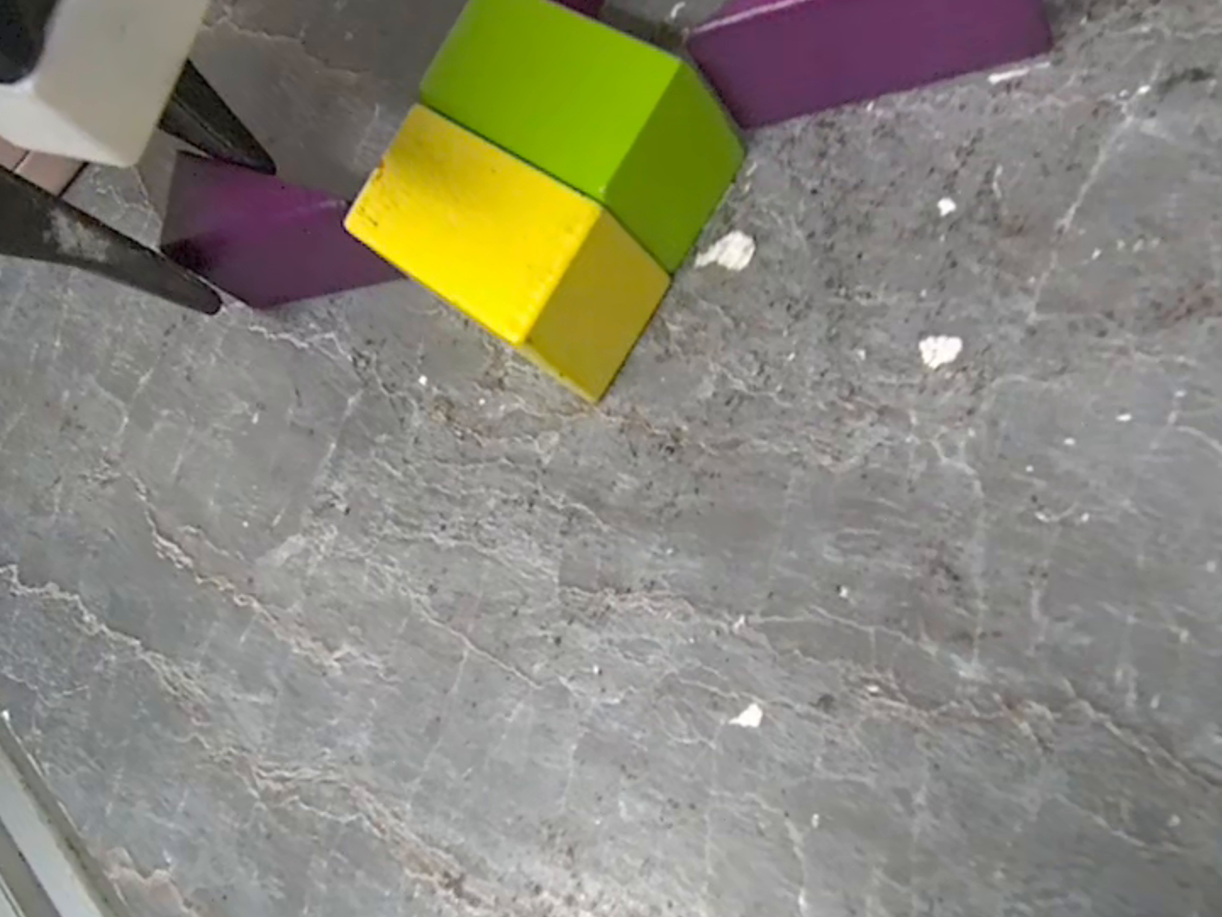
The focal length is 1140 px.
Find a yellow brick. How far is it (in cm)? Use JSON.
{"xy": [499, 236], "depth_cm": 22.3}
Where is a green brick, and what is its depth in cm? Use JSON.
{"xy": [600, 109], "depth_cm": 21.9}
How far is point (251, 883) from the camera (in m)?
0.251
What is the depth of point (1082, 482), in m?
0.194
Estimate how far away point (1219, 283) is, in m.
0.192
